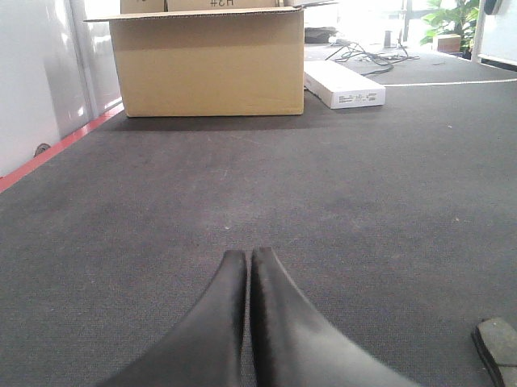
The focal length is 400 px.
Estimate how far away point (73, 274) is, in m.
0.423
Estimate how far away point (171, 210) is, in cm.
54.1
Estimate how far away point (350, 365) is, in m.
0.066
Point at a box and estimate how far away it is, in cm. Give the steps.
Position in the image: (229, 62)
Opposite edges: (116, 65), (302, 60)
Size in pixels = √((302 - 116)² + (65 - 60)²) = 186 px
Real size ≈ 44.7 cm
Distance from the camera = focal length × real size / size in pixels = 400 × 44.7 / 186 = 96.1 cm
